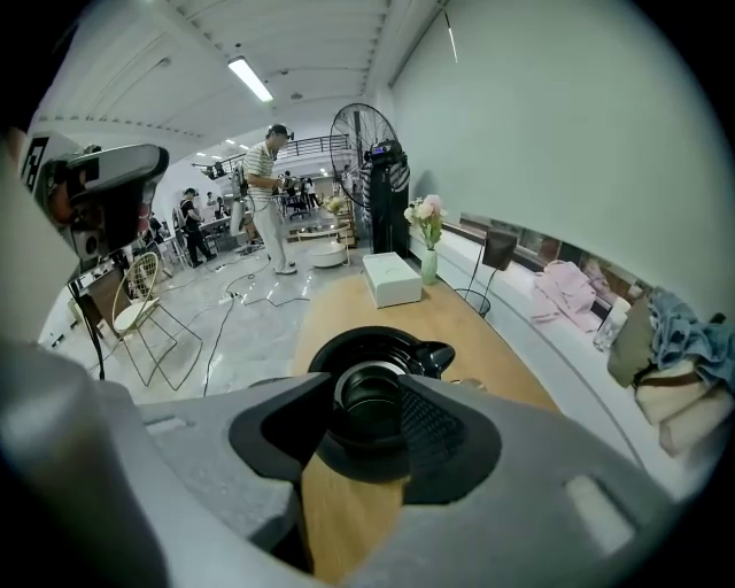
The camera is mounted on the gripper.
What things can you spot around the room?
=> There are a wooden table, a round black object, a pale box, flowers in a vase, a large fan, a wire-frame chair, piled cloth, cables on the floor and several people.
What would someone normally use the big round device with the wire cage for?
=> It is a fan, normally used to blow air and keep people cool.
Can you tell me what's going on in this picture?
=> A gripper reaches toward a round black object on a wooden table in a large, bright indoor workspace where several people are standing in the background.
How much distance separates the camera from the white box @ (393, 279) in m?
=> 0.50 m.
